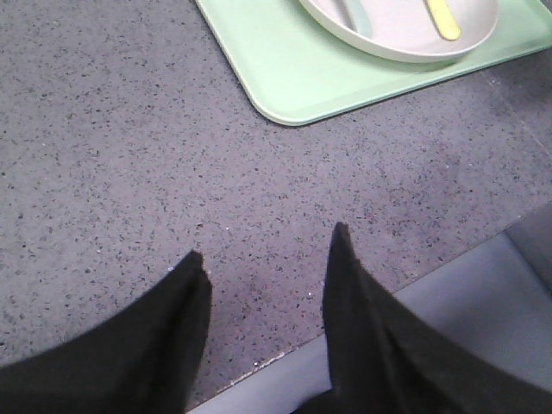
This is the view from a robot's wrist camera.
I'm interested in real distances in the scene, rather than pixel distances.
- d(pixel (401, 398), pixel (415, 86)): 13.6 in
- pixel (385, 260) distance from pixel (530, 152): 7.5 in
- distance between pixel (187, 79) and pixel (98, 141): 3.4 in
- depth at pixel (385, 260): 11.9 in
